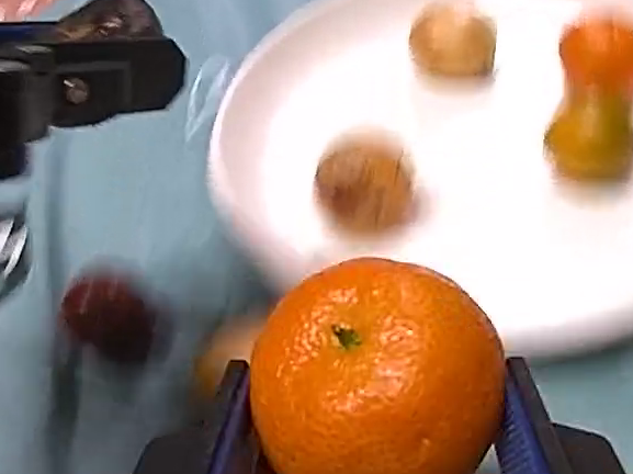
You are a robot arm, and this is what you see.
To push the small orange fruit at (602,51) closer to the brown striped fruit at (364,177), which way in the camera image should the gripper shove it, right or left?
left

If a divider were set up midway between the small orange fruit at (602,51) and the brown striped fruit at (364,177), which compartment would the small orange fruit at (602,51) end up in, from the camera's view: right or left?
right

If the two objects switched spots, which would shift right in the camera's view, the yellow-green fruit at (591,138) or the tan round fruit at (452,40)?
the tan round fruit

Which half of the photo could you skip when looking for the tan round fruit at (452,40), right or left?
left

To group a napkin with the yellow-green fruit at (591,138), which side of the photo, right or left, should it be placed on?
right

